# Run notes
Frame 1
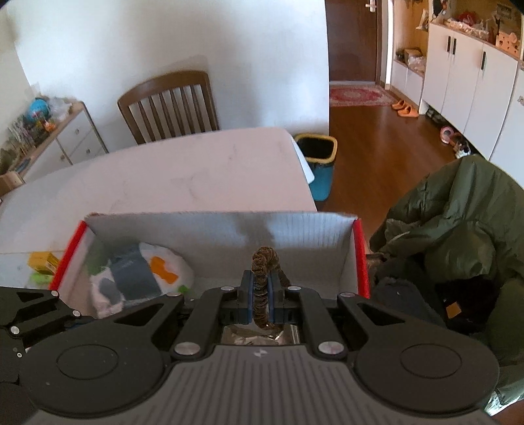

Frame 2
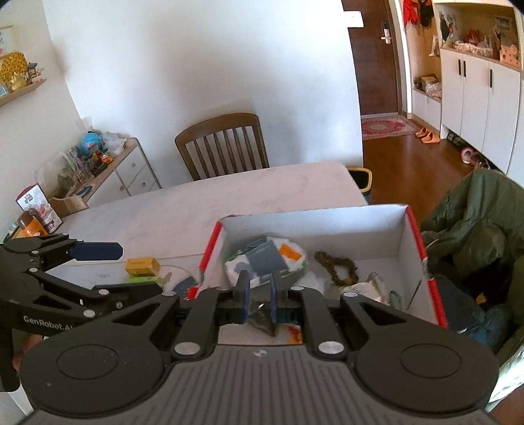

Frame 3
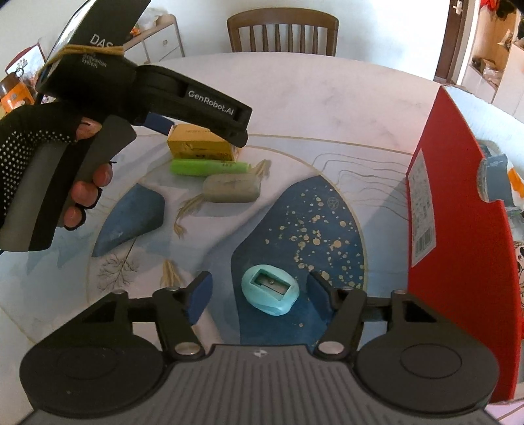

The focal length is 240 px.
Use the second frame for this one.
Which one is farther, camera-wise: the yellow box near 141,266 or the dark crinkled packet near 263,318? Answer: yellow box
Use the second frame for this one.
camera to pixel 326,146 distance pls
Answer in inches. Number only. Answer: 51.7
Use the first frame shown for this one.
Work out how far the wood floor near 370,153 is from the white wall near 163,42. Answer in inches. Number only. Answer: 57.5
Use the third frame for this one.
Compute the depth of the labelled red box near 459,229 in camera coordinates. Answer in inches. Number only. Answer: 4.0
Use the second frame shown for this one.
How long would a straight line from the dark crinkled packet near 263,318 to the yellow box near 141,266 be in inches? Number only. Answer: 10.8
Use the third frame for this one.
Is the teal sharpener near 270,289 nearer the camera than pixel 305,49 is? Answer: Yes
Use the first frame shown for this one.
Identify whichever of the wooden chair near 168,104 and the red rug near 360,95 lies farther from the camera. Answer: red rug
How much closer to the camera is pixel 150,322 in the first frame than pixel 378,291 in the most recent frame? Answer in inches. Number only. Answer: 3.7
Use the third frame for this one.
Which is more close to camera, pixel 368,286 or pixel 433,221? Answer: pixel 433,221
